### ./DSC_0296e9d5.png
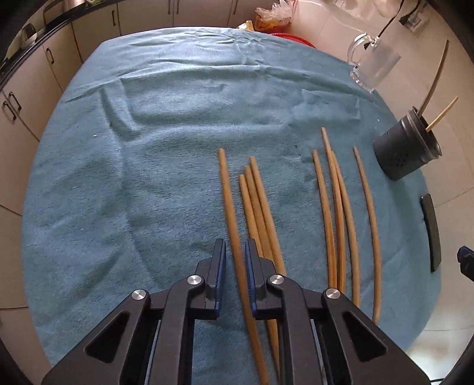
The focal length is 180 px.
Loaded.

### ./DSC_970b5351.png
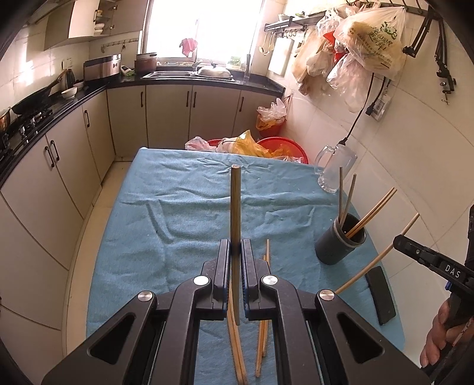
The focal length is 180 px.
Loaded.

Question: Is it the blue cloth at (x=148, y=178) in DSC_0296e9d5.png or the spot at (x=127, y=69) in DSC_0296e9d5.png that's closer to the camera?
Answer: the blue cloth at (x=148, y=178) in DSC_0296e9d5.png

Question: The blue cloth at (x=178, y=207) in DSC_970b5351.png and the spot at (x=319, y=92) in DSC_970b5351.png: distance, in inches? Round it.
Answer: around 38 inches

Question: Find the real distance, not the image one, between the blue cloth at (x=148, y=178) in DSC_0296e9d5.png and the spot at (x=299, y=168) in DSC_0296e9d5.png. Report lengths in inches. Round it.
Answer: around 5 inches

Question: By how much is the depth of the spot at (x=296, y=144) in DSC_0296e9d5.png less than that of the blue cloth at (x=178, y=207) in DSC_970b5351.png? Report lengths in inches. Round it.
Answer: 8 inches

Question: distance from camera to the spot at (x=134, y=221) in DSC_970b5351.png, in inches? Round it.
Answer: around 13 inches

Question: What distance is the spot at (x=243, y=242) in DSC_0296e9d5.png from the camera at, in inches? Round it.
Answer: around 5 inches

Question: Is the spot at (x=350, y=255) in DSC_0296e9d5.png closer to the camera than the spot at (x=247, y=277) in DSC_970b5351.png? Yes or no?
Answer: no

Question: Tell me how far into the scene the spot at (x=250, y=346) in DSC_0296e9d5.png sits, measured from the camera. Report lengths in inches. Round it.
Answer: around 4 inches

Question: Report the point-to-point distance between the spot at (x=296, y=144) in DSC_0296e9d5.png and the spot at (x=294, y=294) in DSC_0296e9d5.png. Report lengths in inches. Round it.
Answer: around 6 inches

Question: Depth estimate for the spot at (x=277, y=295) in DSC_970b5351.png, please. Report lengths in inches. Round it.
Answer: around 3 inches

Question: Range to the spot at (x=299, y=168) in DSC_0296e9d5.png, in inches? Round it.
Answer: around 6 inches

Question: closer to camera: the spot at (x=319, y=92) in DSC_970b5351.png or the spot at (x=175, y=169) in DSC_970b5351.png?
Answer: the spot at (x=175, y=169) in DSC_970b5351.png

